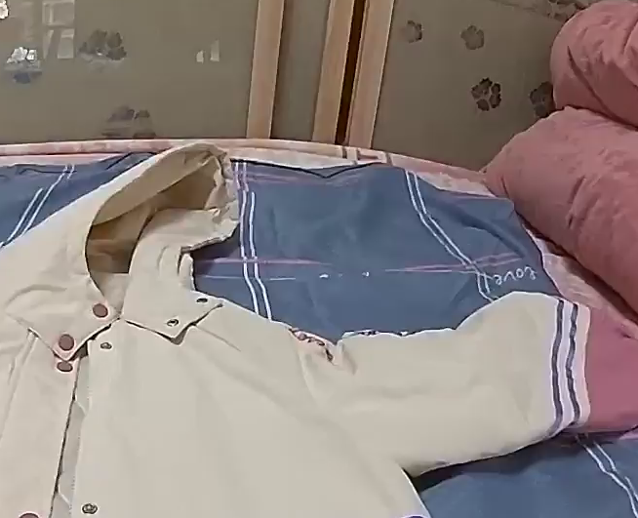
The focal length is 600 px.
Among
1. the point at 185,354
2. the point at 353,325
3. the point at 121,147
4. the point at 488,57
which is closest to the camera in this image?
the point at 185,354

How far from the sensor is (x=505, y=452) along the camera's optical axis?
46.0 cm

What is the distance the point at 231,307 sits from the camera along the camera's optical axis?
1.930 ft

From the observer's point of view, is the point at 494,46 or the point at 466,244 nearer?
the point at 466,244

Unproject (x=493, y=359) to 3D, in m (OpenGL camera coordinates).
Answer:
(0.157, -0.084, -0.518)

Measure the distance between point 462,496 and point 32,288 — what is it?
1.393 ft

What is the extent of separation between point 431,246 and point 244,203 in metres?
0.287

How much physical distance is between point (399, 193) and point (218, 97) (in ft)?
1.483

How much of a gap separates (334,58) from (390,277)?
0.674 meters

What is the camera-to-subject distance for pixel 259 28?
1.165m

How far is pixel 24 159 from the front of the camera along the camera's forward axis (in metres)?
1.008

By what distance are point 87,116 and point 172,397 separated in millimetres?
891

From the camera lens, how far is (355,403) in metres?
0.463

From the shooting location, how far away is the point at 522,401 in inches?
19.17

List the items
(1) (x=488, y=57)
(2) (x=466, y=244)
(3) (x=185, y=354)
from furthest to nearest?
(1) (x=488, y=57) > (2) (x=466, y=244) > (3) (x=185, y=354)

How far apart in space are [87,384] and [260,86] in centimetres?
87.8

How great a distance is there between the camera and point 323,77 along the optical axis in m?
1.270

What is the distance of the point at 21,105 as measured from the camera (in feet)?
3.672

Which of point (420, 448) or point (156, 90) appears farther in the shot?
point (156, 90)

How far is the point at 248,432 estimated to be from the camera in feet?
1.444

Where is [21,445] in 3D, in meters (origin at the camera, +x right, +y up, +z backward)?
(-0.221, -0.131, -0.391)

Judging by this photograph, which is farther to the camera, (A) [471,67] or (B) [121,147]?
(A) [471,67]

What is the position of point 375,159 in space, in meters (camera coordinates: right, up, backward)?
(0.116, 0.207, -1.227)
